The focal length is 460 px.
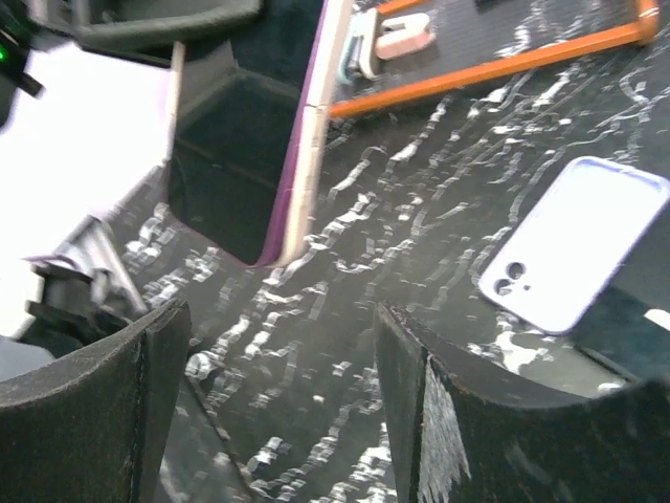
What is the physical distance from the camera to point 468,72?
1.619 feet

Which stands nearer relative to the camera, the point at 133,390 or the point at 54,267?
the point at 133,390

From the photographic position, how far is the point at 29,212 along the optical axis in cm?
66.9

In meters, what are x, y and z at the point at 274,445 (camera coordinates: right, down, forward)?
(-0.056, 0.178, 0.410)

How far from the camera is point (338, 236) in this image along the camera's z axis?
1.624 feet

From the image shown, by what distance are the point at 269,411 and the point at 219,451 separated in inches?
2.58

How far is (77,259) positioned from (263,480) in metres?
0.51

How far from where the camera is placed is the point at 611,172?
39.5 centimetres

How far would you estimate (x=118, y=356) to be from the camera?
0.09m

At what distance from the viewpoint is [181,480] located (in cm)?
43.5

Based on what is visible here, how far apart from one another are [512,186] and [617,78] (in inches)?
5.56

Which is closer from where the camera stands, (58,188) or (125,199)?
(58,188)

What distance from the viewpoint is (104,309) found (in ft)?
1.70

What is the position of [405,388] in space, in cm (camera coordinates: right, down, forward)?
(1.6, 3.2, 10.7)

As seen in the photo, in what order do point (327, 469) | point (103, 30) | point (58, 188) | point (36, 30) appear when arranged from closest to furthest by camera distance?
point (103, 30), point (36, 30), point (327, 469), point (58, 188)

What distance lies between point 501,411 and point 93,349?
8.3 cm

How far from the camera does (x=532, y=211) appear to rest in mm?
412

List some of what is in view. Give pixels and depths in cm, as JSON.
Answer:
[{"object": "desk", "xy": [487, 135], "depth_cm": 47.2}, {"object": "lavender phone case", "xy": [576, 241], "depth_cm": 38.0}]
